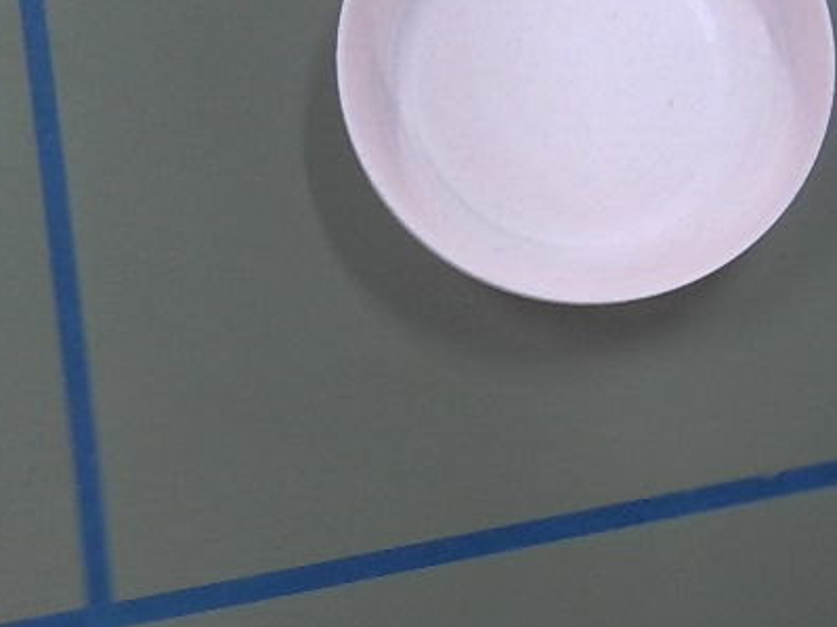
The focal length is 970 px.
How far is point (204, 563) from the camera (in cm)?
36.8
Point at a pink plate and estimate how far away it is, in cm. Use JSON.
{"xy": [588, 28], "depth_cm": 39.9}
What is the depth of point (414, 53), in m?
0.39
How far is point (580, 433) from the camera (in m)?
0.39
